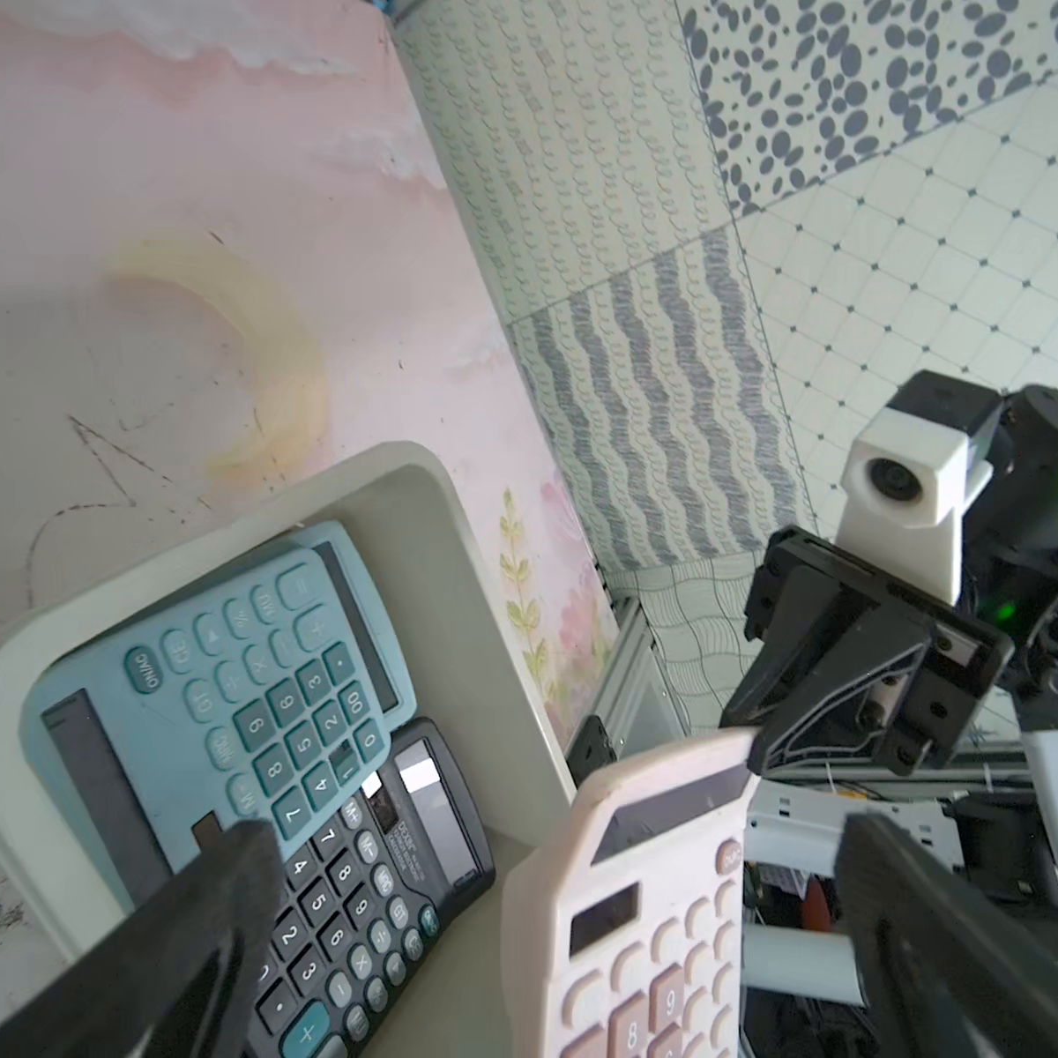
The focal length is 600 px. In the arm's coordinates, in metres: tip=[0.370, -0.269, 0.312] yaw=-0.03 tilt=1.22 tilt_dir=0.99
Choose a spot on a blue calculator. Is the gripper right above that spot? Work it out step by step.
Blue calculator: at (227, 711)
Going straight down, the gripper lands at: (72, 842)
Error right in the picture ≈ 0.046 m
Error up in the picture ≈ 0.046 m
Picture right, in the arm's axes = (cos(yaw), sin(yaw)) = (cos(-0.03), sin(-0.03)) = (1.000, -0.030)
Picture up, in the arm's axes = (-sin(yaw), cos(yaw)) = (0.030, 1.000)
Move = error right · picture right + error up · picture up = 0.046 · (1.000, -0.030) + 0.046 · (0.030, 1.000) = (0.047, 0.045) m
Target = tip + move = (0.370, -0.269) + (0.047, 0.045) = (0.417, -0.224) m
Distance to move = √(0.047² + 0.045²) = 0.065 m
Lined up (within 0.02 m)? 0.065 ≥ 0.02, so no
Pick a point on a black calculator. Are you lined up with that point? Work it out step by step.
Black calculator: at (391, 868)
Going straight down, the gripper lands at: (72, 842)
Error right in the picture ≈ 0.170 m
Error up in the picture ≈ -0.015 m
Picture right, in the arm's axes = (cos(yaw), sin(yaw)) = (cos(-0.03), sin(-0.03)) = (1.000, -0.030)
Picture up, in the arm's axes = (-sin(yaw), cos(yaw)) = (0.030, 1.000)
Move = error right · picture right + error up · picture up = 0.170 · (1.000, -0.030) + (-0.015) · (0.030, 1.000) = (0.170, -0.020) m
Target = tip + move = (0.370, -0.269) + (0.170, -0.020) = (0.540, -0.289) m
Distance to move = √(0.170² + (-0.020)²) = 0.171 m
Lined up (within 0.02 m)? 0.171 ≥ 0.02, so no
